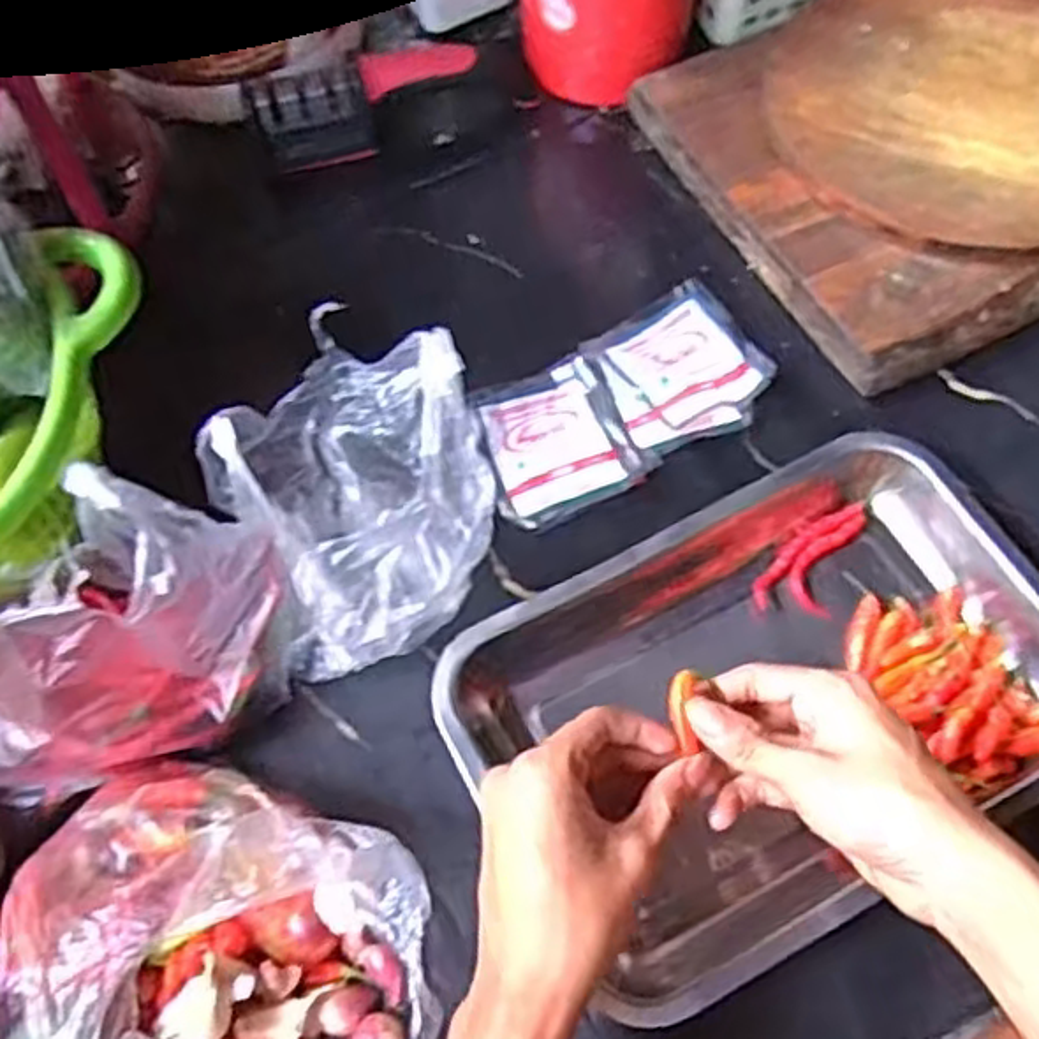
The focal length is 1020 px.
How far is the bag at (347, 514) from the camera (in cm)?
52.0
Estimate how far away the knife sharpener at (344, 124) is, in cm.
71.2
